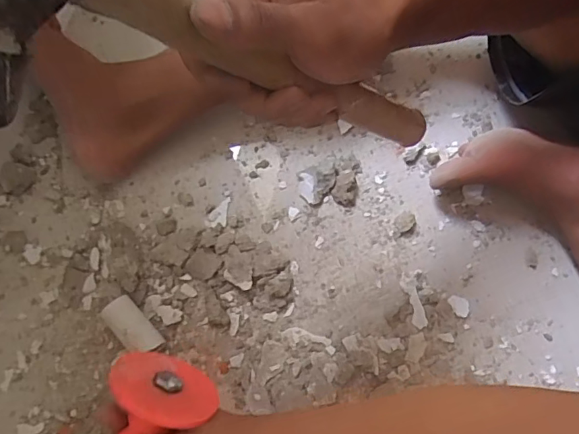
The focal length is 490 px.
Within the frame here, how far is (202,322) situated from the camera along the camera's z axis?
0.507 meters

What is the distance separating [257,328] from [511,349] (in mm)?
257

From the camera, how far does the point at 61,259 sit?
0.536 metres

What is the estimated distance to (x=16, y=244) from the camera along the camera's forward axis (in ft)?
1.798

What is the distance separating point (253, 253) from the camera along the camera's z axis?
0.521 meters

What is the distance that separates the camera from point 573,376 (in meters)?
0.468

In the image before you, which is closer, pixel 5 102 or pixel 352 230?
pixel 5 102

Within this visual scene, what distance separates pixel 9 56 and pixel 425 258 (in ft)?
1.377

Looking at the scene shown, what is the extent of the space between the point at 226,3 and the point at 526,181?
0.363 metres

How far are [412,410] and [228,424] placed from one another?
125mm

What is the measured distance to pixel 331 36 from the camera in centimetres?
24.0

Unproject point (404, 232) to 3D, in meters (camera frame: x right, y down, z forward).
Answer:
(0.123, 0.016, 0.516)

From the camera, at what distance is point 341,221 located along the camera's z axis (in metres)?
0.527

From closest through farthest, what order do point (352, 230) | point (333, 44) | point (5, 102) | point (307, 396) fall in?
point (5, 102), point (333, 44), point (307, 396), point (352, 230)

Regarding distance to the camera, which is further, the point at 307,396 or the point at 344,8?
the point at 307,396

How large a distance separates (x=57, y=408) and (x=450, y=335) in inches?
15.63

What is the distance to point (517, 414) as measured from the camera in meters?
0.290

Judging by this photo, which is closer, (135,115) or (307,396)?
(307,396)

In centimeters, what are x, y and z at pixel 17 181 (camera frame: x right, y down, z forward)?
(-29.7, -3.9, 55.3)

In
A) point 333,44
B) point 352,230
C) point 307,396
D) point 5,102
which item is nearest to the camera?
point 5,102

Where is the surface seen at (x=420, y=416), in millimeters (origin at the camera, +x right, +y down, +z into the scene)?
(83, 126, 305)

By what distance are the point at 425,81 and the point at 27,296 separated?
1.629 ft

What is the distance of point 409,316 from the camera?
1.614 feet
